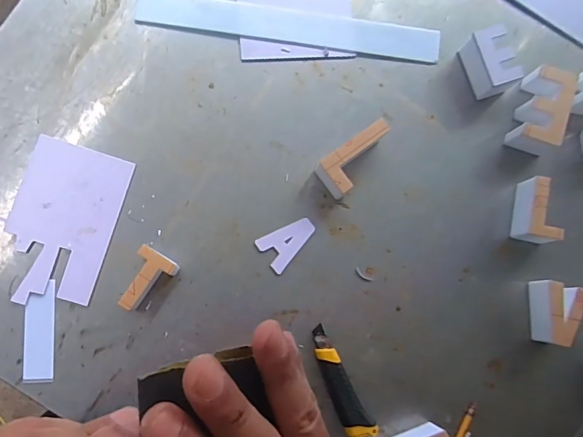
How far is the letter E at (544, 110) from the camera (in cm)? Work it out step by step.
Edge pixels: (555, 67), (529, 153)
Real span ≈ 13.1 cm
Span in pixels = √((555 − 529)² + (153 − 67)²) = 90 px
Focal length ≈ 430 px
Depth = focal length × real span ÷ span in pixels = 430 × 13.1 ÷ 90 = 62.6 cm
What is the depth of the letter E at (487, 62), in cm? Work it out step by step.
Edge pixels: (476, 31), (501, 93)
Real span ≈ 9.8 cm
Span in pixels = √((501 − 476)² + (93 − 31)²) = 67 px
Depth = focal length × real span ÷ span in pixels = 430 × 9.8 ÷ 67 = 62.9 cm
